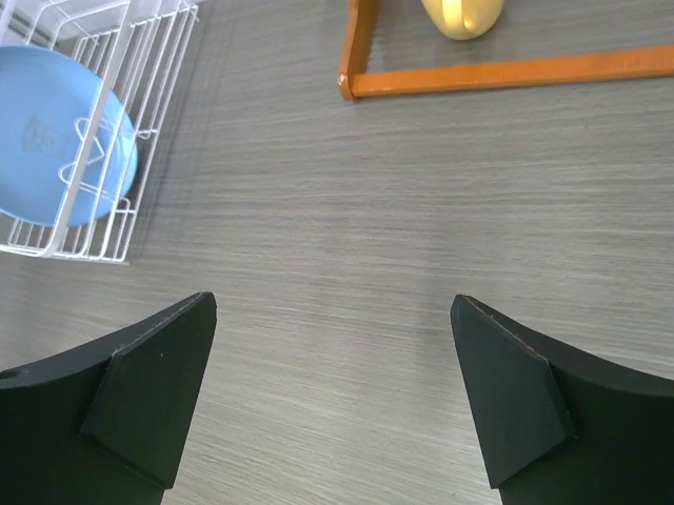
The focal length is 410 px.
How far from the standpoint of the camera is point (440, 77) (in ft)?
1.210

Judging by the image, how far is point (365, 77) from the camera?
395mm

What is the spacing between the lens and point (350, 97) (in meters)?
0.408

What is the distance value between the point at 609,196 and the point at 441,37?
215mm

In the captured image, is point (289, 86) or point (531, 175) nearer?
point (531, 175)

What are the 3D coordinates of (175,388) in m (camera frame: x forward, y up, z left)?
(0.113, -0.038, 0.045)

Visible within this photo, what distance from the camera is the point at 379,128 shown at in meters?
0.406

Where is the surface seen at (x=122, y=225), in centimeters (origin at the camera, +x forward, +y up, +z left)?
(53.7, 3.4, 28.3)

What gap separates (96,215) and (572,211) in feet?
1.697

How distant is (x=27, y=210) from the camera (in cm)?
44.9

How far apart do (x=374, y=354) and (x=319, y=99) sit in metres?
0.276

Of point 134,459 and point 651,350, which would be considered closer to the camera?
point 134,459

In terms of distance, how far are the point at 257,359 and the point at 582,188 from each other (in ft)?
1.050

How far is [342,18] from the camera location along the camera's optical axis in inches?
18.19

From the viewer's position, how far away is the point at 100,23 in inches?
26.40

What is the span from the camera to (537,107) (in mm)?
343

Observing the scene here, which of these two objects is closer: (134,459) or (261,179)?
(134,459)

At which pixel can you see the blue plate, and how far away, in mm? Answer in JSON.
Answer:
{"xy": [53, 142], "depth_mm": 472}
